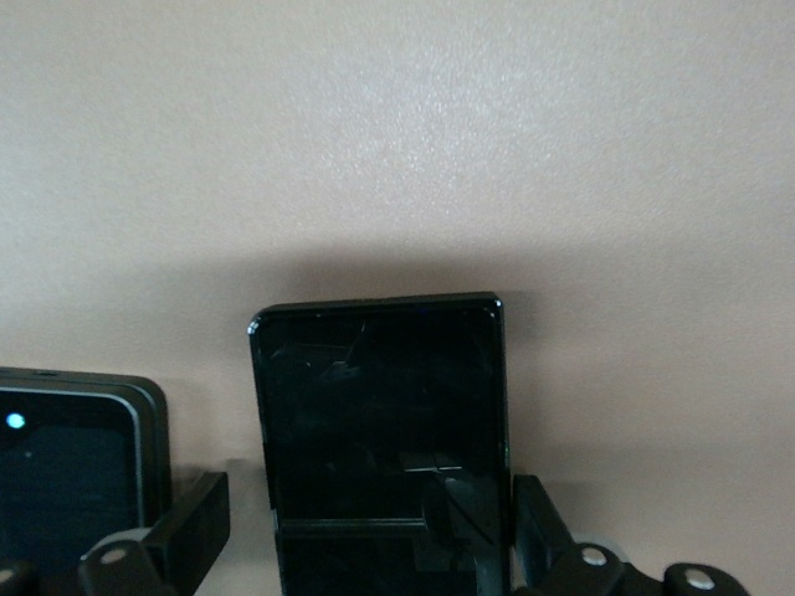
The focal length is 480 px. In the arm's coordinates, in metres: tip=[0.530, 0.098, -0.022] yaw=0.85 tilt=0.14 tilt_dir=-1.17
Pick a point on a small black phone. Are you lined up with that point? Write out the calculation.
Small black phone: pixel (83, 435)
Spot straight below the gripper: (371, 485)
Gap right in the image ≈ -0.080 m
Gap up in the image ≈ 0.031 m
Image right, in the arm's axes = (cos(yaw), sin(yaw)) = (cos(0.85), sin(0.85)) = (0.660, 0.751)
Image up, in the arm's axes = (-sin(yaw), cos(yaw)) = (-0.751, 0.660)
Move = gap right · image right + gap up · image up = -0.080 · (0.660, 0.751) + 0.031 · (-0.751, 0.660) = (-0.076, -0.040) m
Goal = tip + move = (0.530, 0.098) + (-0.076, -0.040) = (0.454, 0.058) m
Length of the move = √((-0.076)² + (-0.040)²) = 0.086 m
Lined up (within 0.02 m)? 0.086 ≥ 0.02, so no
